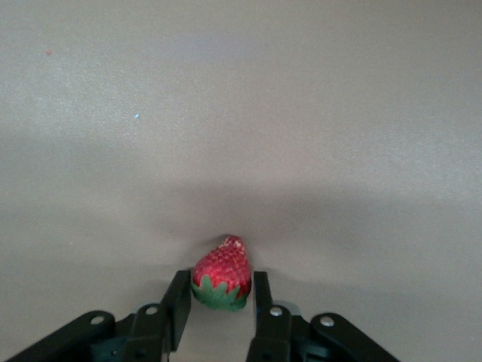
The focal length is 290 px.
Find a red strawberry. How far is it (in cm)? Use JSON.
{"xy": [221, 275], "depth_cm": 13.9}
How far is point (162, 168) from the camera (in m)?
0.157
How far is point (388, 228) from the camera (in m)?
0.167
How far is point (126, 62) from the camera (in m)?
0.151
